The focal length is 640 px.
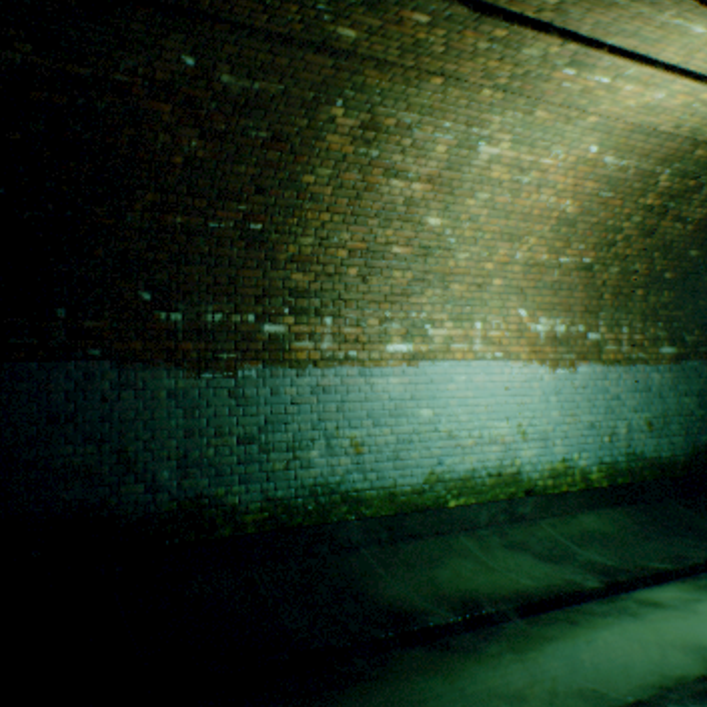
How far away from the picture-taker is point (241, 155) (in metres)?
5.81

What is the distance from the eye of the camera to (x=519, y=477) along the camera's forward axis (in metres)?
8.41

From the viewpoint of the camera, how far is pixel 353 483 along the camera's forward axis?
6992 millimetres

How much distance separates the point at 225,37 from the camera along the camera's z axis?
15.7ft

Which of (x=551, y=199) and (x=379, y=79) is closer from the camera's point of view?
(x=379, y=79)

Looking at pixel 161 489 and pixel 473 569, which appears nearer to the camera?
pixel 161 489

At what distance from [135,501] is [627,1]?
5.56 metres

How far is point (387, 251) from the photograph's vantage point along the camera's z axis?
7.30 m

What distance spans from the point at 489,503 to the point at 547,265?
3160 millimetres

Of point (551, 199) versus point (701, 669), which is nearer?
point (701, 669)

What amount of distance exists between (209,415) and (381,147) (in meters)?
3.20

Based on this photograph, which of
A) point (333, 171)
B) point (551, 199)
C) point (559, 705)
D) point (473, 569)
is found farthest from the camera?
point (551, 199)

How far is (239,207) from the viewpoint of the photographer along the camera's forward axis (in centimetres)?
610

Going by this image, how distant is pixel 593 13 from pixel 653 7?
44 cm

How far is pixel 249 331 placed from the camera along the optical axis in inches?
252

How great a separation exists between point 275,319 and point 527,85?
10.8 ft

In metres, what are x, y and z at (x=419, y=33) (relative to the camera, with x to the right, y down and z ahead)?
(0.50, -2.55, 5.02)

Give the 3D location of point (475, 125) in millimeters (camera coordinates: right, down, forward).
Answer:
(1223, -2388, 6761)

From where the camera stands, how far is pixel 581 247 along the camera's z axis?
9.04 m

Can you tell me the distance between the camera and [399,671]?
4.86m

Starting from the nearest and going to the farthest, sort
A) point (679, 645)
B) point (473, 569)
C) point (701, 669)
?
point (701, 669), point (679, 645), point (473, 569)

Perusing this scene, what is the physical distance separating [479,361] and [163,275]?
4.14 metres

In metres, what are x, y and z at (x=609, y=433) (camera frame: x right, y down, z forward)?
(3.34, 1.03, 9.48)
